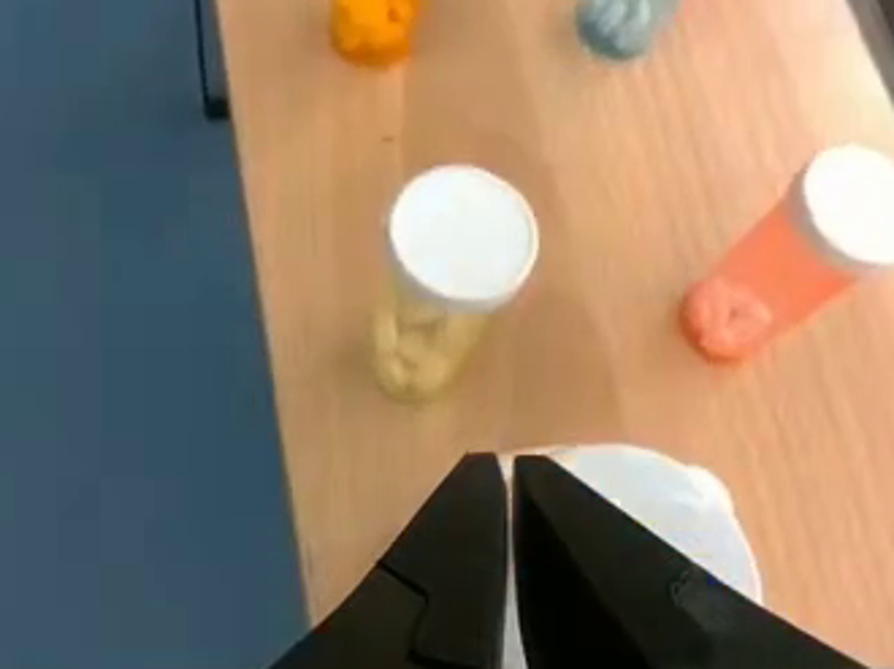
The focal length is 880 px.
The arm must reach the orange bottle at [846, 223], starting from the small pale bottle at [461, 223]; which direction across the image is that, right or left?
(A) left (B) right
B
Turn the photo upside down with a half-turn. Is the small pale bottle at [461, 223] then to the right or left of the orange bottle at [846, 223]?
(A) right (B) left
A
